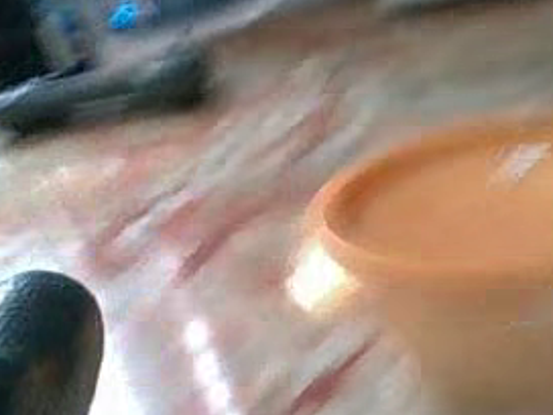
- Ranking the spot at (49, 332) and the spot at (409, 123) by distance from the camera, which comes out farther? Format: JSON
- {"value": "spot at (409, 123)"}
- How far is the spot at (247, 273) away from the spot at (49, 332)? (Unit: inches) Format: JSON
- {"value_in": 10.7}
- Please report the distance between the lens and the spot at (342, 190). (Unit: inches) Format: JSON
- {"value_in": 10.5}
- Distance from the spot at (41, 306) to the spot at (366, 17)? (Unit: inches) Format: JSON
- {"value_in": 28.0}
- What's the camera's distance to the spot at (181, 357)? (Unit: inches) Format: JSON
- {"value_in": 12.2}
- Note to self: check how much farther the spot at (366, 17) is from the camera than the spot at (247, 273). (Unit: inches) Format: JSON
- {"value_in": 16.3}
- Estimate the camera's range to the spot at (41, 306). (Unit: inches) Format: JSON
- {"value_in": 3.6}
